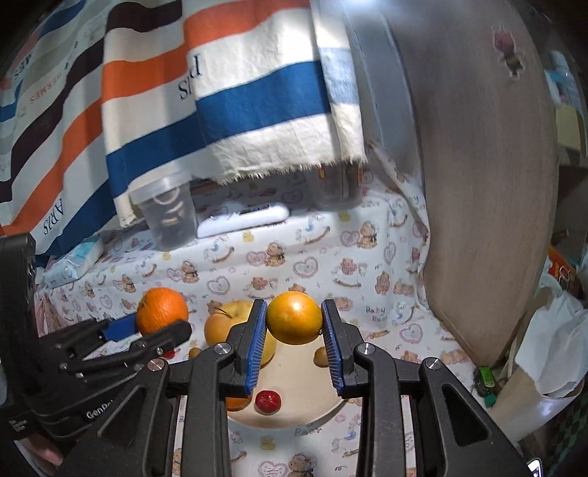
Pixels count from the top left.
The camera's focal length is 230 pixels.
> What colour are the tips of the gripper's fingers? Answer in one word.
Blue
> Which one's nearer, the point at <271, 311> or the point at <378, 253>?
The point at <271, 311>
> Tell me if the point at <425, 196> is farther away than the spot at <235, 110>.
Yes
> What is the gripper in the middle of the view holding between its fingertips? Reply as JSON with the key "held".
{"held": "a round orange fruit"}
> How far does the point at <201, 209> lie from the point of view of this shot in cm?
Roughly 40.6 cm
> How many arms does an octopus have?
An octopus has eight arms.
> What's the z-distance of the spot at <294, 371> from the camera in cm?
Roughly 24.3 cm
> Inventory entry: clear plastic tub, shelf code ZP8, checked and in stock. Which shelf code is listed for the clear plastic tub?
The shelf code listed for the clear plastic tub is ZP8.
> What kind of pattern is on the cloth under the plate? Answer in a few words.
Teddy bears and hearts
